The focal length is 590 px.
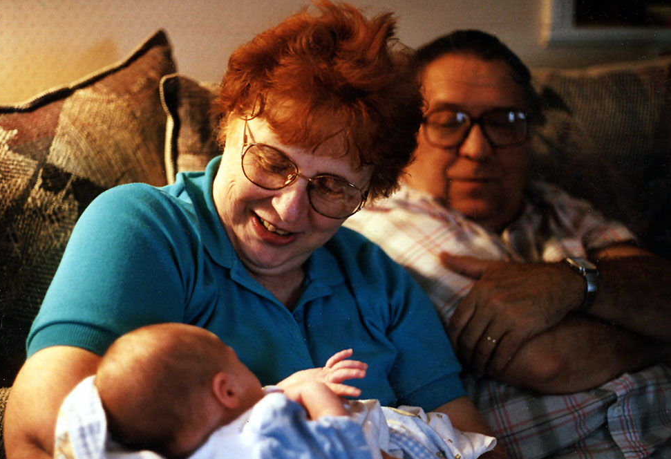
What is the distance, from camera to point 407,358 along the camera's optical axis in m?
1.02

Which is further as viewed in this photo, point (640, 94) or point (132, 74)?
point (640, 94)

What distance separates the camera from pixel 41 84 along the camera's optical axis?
904 millimetres

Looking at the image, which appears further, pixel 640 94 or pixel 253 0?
pixel 640 94

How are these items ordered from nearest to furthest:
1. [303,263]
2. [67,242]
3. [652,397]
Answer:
[67,242]
[303,263]
[652,397]

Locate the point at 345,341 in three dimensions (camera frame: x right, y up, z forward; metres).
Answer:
(0.02, -0.17, 0.92)

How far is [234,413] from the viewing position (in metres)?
0.61

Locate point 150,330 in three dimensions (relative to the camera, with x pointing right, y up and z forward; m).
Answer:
(-0.18, -0.10, 0.59)

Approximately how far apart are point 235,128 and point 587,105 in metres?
0.90

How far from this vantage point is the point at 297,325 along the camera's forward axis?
2.87 feet

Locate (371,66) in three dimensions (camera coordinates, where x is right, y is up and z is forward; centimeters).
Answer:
(5, 24, 87)

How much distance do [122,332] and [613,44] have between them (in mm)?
1153

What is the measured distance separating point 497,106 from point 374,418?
29.8 inches

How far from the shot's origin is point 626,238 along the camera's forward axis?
1.27 meters

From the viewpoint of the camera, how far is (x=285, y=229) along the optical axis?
0.87m

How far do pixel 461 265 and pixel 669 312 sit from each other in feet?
1.41

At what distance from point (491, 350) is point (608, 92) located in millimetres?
681

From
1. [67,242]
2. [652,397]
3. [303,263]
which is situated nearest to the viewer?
[67,242]

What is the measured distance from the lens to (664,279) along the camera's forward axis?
121cm

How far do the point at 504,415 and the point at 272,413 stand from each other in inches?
27.2

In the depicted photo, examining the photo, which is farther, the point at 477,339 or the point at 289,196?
the point at 477,339

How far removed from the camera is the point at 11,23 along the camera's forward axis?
2.78 feet

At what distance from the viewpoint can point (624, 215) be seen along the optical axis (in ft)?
4.21
